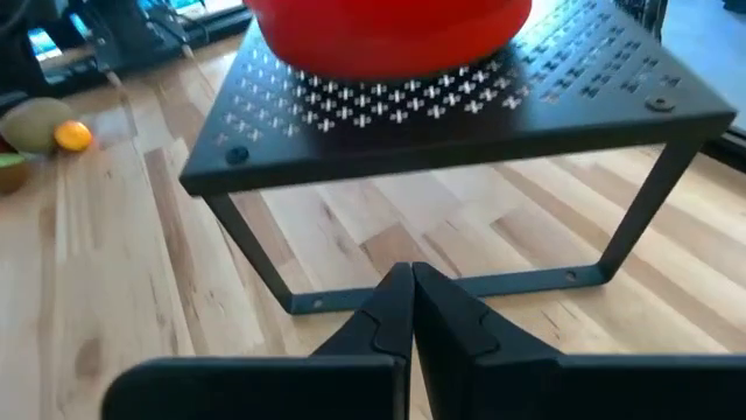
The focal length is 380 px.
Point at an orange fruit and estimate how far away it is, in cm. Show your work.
Pixel: (74, 135)
Edges: (62, 147), (84, 125)
Apparent span = √((84 - 62)² + (147 - 125)²) = 31 px
Real span ≈ 3.3 cm
Distance from the camera = focal length · real span / apparent span = 380 · 3.3 / 31 = 40.5 cm
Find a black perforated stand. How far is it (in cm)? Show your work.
Pixel: (581, 89)
Edges: (180, 177), (720, 134)
Apparent span = √((720 - 180)² + (177 - 134)²) = 542 px
Real span ≈ 21.4 cm
Distance from the camera = focal length · real span / apparent span = 380 · 21.4 / 542 = 15.0 cm
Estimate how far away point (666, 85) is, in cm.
15.2
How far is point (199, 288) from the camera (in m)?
0.281
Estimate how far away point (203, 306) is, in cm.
27.0
